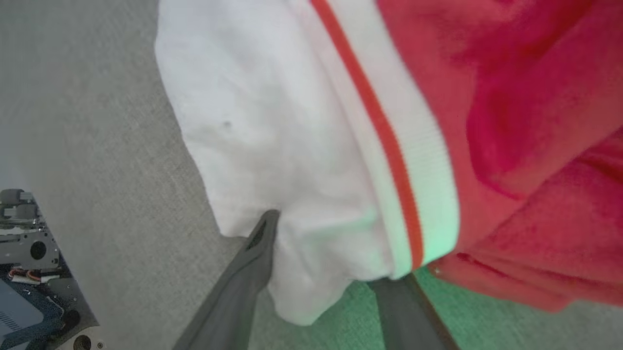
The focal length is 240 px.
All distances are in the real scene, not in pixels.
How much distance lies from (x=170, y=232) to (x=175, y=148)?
0.04 meters

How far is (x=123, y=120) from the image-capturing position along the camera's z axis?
115mm

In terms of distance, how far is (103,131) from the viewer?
116 mm

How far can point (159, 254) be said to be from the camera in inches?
4.24

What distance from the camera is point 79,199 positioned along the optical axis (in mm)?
116

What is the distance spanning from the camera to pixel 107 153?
115mm

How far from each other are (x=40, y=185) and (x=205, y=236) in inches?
3.91

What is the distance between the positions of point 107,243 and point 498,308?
0.568 feet

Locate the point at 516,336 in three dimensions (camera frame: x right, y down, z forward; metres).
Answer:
(0.080, 0.063, 0.090)

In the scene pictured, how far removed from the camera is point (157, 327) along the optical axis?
0.10m

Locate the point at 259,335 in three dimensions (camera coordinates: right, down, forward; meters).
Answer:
(-0.022, 0.069, 0.102)

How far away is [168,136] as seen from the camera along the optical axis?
111 mm

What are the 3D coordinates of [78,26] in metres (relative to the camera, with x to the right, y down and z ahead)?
(-0.123, -0.079, 0.121)

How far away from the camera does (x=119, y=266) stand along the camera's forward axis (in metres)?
0.11

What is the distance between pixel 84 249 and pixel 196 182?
0.223 feet

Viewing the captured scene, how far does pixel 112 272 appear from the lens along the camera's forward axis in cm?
11.1

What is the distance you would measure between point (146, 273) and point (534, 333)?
0.538 ft
